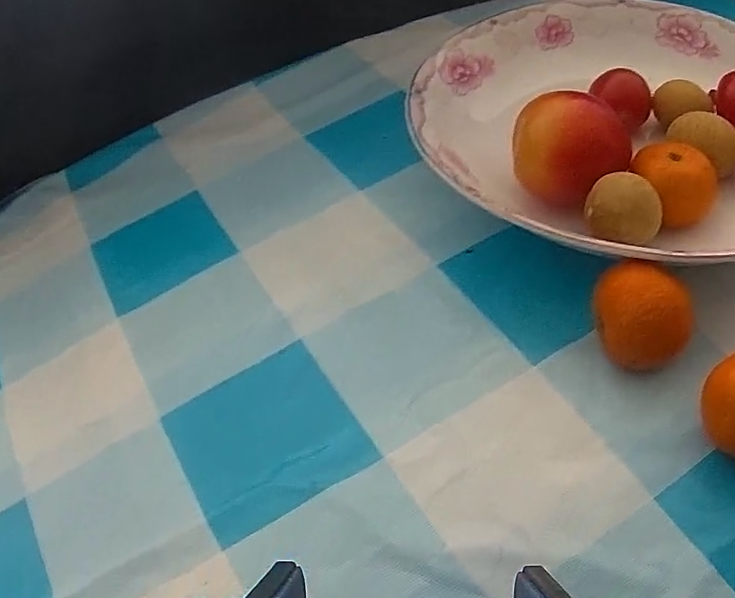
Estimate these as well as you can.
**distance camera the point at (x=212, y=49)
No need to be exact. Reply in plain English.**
It's about 34 cm away.

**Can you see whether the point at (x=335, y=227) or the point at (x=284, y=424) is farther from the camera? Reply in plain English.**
It's the point at (x=335, y=227).

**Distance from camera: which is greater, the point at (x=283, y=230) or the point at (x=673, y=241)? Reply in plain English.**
Probably the point at (x=283, y=230).

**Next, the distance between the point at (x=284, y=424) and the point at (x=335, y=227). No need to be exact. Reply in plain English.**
The distance is about 9 cm.

